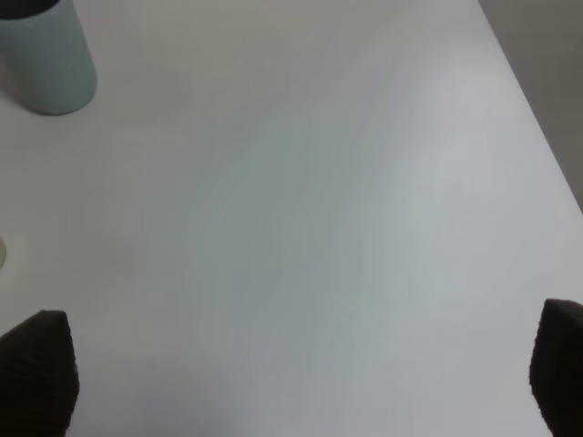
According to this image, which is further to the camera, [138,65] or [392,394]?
[138,65]

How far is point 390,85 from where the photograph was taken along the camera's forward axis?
0.481 meters

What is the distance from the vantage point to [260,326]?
0.328 metres

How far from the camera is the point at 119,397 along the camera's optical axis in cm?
29.6

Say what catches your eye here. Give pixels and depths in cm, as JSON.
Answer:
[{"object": "teal plastic cup", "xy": [46, 54], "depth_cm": 39.4}]

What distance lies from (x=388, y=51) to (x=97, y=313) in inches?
13.55

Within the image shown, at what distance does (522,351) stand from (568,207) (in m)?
0.130

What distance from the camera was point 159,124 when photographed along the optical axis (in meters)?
0.435

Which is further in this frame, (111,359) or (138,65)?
(138,65)

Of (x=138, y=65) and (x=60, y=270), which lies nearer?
(x=60, y=270)

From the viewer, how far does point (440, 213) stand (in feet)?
1.283

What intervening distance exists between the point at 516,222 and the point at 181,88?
0.282 m

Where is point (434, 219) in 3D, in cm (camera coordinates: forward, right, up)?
(38.7, 9.9, 0.0)

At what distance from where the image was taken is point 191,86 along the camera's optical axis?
466 mm

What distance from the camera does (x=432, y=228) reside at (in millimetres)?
382

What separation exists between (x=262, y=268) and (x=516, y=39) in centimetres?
47.9

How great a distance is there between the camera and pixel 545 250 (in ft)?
1.228

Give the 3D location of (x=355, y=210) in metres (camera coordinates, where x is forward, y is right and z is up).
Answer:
(0.389, 0.044, 0.006)
